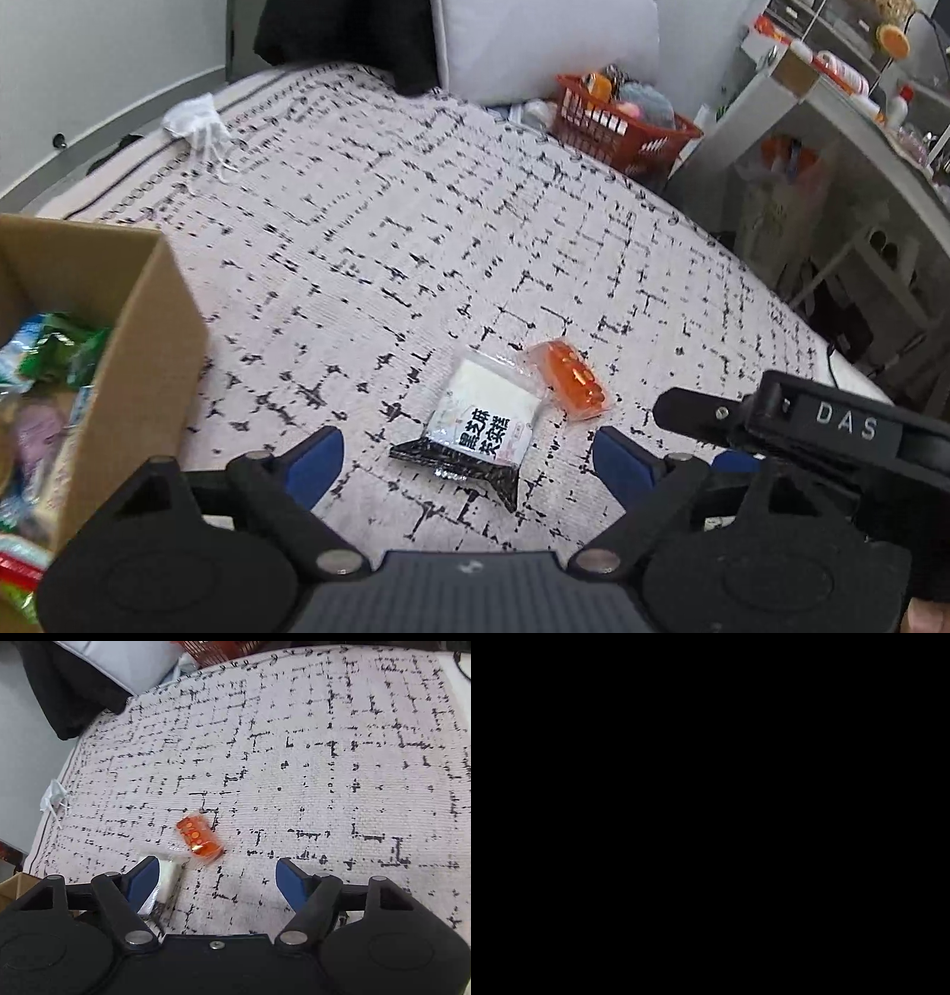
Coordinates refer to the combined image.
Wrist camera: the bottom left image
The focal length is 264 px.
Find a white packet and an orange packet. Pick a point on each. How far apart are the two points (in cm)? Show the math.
White packet: pixel (167, 880), depth ≈ 21.9 cm
Orange packet: pixel (199, 836), depth ≈ 22.2 cm
Difference across the image ≈ 4.8 cm
Depth difference = 22.2 - 21.9 = 0.3 cm
Distance = √(difference across the image² + depth difference²) = √(4.8² + 0.3²) = 4.8 cm
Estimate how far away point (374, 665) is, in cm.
22.1
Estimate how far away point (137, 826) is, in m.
0.298
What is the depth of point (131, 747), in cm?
37.3
